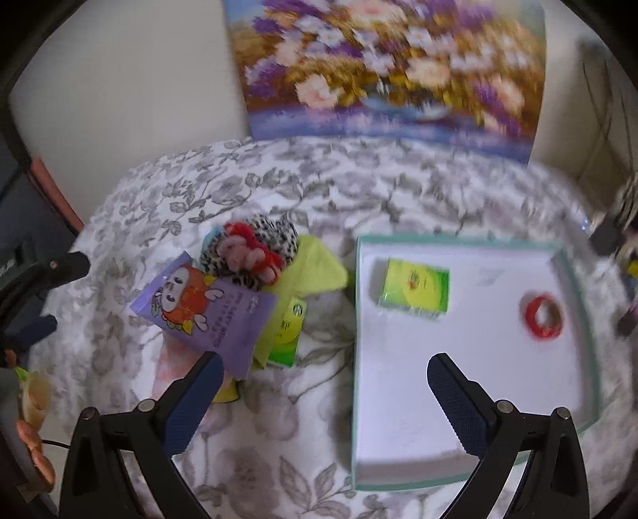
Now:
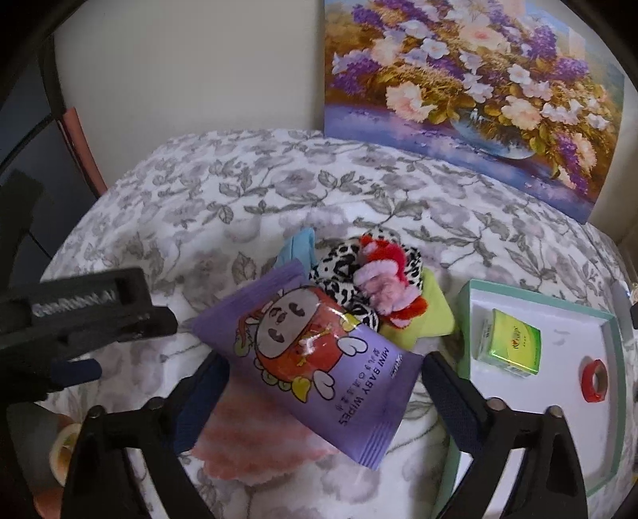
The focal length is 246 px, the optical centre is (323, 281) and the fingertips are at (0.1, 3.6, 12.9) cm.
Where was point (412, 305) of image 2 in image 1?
[258, 263]
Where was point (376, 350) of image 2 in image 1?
[232, 295]
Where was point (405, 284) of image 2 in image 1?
[252, 248]
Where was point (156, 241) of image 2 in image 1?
[127, 261]
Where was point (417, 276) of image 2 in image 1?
[286, 242]
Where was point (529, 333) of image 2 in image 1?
[432, 274]
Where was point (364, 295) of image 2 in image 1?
[225, 263]
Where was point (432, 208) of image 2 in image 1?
[338, 183]
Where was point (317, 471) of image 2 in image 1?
[249, 414]
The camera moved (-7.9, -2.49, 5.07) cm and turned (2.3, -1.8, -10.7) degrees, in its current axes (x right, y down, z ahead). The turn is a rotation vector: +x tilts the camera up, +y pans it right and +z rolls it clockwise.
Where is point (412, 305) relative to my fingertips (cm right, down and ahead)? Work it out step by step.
Same point in image 1: (258, 263)
Lens distortion: small
Without the rotation = (258, 263) rotated by (-2.3, 1.8, 10.7) degrees = (270, 262)
Disparity in x = 270 - 412 = -142 px
Pixels from centre = 270 - 323 = -53 px
Depth = (focal length · move right - pixels from centre · move ahead) / disparity = (246 · (-7.9) - (-53) · 5.07) / (-142) = (-1943.4 - (-268.71)) / (-142) = -1674.69 / (-142) = 11.8 cm
Right of the camera ≈ 4.5 cm
Down from the camera ≈ 1.2 cm
Offset = (right, down, depth) - fingertips = (4.5, 1.2, 11.8) - (0.1, 3.6, 12.9) = (4.4, -2.4, -1.1) cm
Is that point where the fingertips would close? no
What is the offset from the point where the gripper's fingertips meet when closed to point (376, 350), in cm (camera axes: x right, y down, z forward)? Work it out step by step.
Same point in image 1: (232, 295)
Lens distortion: small
Without the rotation = (232, 295) rotated by (-2.3, 1.8, 10.7) degrees = (239, 288)
Disparity in x = 239 - 376 = -137 px
Pixels from centre = 239 - 323 = -84 px
Depth = (focal length · move right - pixels from centre · move ahead) / disparity = (246 · (-7.9) - (-84) · 5.07) / (-137) = (-1943.4 - (-425.88)) / (-137) = -1517.52 / (-137) = 11.1 cm
Right of the camera ≈ 2.5 cm
Down from the camera ≈ 3.3 cm
Offset = (right, down, depth) - fingertips = (2.5, 3.3, 11.1) - (0.1, 3.6, 12.9) = (2.4, -0.3, -1.8) cm
Is that point where the fingertips would close? maybe
